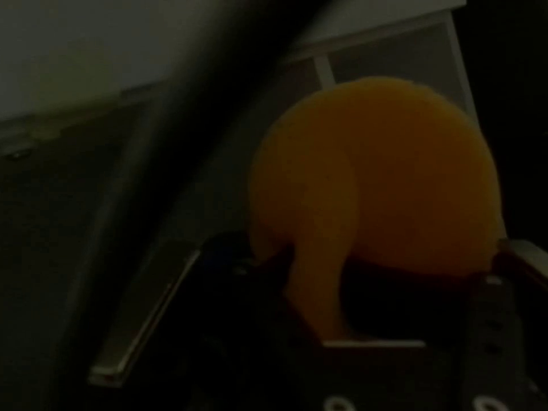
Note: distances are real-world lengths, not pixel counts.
How far does the spot at (17, 55) sit from the spot at (538, 49)? Answer: About 0.321 meters.
ok so the spot at (135, 319) and the spot at (329, 245), which one is further away from the camera in this shot Answer: The spot at (329, 245).
nearer the camera? the spot at (538, 49) or the spot at (120, 25) Answer: The spot at (120, 25).
Are the camera and the spot at (19, 41) less than 0.08 meters apart? (Y/N) Answer: N.
What is the Euclidean distance between the spot at (19, 41) and the spot at (329, 245)? Answer: About 0.102 meters.
I need the actual distance from the spot at (135, 319) to the spot at (29, 64), not the on-screen one. Answer: About 0.074 meters.
